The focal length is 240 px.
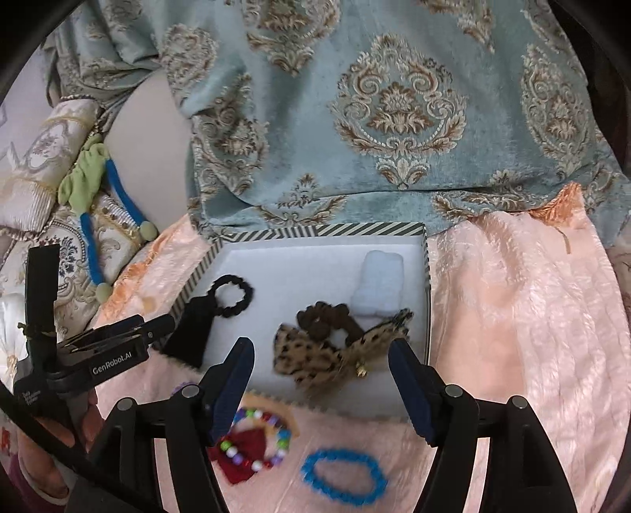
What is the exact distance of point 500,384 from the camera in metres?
0.16

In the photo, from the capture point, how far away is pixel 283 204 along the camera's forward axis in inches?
16.52

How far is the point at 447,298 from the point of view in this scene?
0.23 metres

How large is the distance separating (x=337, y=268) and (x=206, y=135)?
35.9 cm

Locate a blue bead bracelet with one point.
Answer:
[343, 476]

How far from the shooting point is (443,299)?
0.23 meters

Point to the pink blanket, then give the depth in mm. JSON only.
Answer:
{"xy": [512, 315], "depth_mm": 194}

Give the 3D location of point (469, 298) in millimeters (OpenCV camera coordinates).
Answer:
(152, 18, 211)

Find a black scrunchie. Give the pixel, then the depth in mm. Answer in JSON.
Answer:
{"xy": [233, 296], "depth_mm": 336}

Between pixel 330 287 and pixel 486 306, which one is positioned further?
pixel 330 287

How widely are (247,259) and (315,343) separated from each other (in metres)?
0.23

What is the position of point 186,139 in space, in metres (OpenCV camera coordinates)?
(-0.324, -0.348, 0.462)

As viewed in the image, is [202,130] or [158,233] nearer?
[202,130]

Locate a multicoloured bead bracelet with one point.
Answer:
[258, 438]

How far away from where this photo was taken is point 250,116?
15.22 inches

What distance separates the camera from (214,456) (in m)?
0.17

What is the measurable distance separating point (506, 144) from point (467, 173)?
8.5 cm

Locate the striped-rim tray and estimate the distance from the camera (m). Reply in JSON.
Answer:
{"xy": [323, 231], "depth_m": 0.332}

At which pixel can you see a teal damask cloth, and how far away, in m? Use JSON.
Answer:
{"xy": [394, 118], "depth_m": 0.298}

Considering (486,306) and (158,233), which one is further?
(158,233)

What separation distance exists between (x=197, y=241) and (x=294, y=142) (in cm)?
30.4

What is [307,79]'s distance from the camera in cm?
30.5

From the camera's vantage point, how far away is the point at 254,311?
306mm
